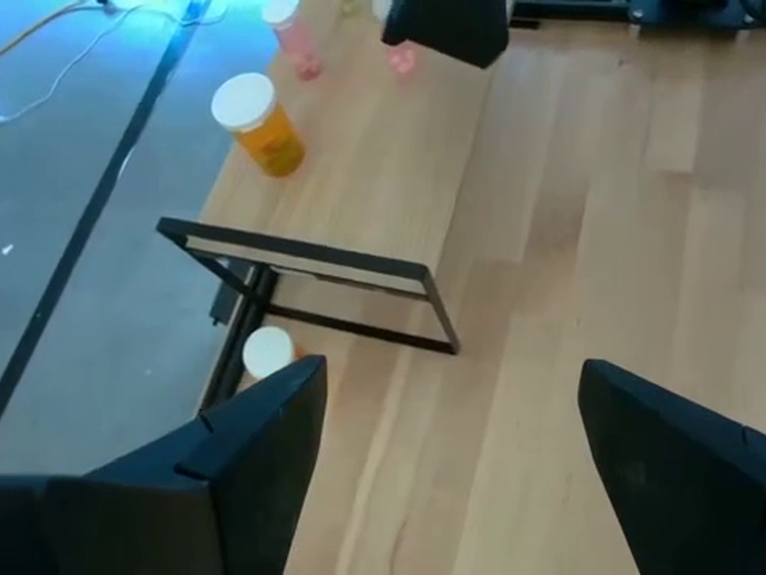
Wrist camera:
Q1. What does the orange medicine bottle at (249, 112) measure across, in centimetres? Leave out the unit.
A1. 4.1

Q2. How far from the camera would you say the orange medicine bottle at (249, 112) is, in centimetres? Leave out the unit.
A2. 35.4

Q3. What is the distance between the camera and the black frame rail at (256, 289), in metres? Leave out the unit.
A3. 0.519

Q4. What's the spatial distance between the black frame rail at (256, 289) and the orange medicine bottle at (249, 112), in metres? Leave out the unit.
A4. 0.209

